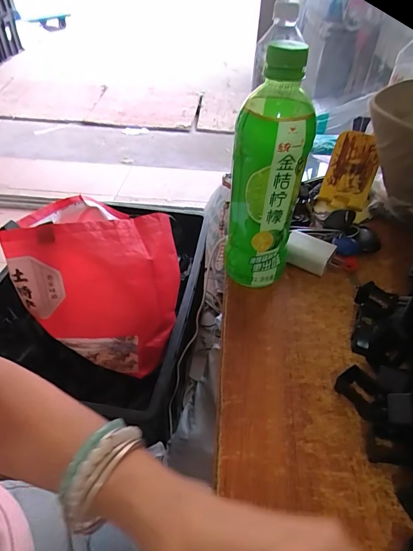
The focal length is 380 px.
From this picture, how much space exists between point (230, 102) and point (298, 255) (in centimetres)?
229.0

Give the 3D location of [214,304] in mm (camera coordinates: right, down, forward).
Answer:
(27, 92, 1200)

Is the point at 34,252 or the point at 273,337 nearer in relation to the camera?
the point at 273,337

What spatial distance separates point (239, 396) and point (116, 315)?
15.33 inches

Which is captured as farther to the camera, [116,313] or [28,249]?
[116,313]

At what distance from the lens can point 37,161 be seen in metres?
2.00

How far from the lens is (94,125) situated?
2.35 meters

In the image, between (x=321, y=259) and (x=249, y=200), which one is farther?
(x=321, y=259)

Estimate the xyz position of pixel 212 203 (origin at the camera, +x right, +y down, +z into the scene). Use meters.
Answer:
(0.022, -0.249, 1.291)

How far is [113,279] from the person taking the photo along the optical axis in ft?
2.04

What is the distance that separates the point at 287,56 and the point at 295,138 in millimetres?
55

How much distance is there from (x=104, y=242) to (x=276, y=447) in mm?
450

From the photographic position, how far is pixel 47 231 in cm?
57.5

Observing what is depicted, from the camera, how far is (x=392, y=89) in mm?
417

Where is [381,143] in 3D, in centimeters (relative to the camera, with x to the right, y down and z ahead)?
(18.6, -14.1, 39.9)

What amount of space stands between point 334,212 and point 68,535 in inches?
17.33

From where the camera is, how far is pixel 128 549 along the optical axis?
1.100ft

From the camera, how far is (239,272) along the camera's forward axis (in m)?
0.38

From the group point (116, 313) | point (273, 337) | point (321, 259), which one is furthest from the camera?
point (116, 313)

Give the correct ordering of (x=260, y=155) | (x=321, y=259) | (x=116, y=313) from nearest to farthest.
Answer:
(x=260, y=155) → (x=321, y=259) → (x=116, y=313)

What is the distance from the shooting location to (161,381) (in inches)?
25.78

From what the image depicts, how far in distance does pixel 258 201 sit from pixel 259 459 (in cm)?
19.9

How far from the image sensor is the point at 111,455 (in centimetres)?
22.1
